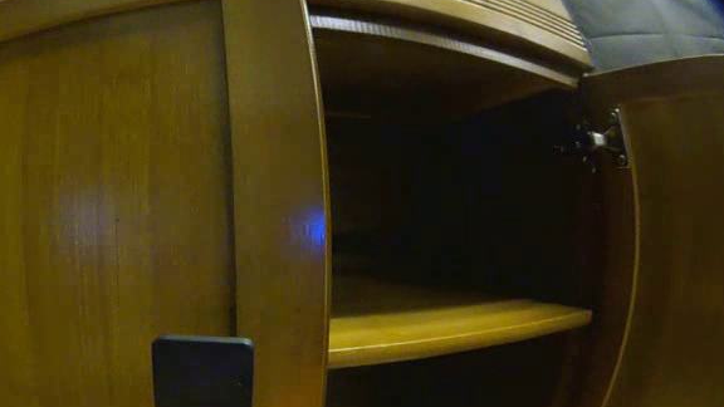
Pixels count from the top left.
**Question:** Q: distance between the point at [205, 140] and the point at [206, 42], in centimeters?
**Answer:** Close to 5cm.

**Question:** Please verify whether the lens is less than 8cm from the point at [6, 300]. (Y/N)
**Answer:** N

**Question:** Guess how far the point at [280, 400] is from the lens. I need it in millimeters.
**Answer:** I'd estimate 142mm.

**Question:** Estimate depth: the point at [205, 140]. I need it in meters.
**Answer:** About 0.15m from the camera.

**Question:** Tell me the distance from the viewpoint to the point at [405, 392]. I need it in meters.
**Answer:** That's 0.58m.

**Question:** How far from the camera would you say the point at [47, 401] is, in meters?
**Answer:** 0.12m from the camera.

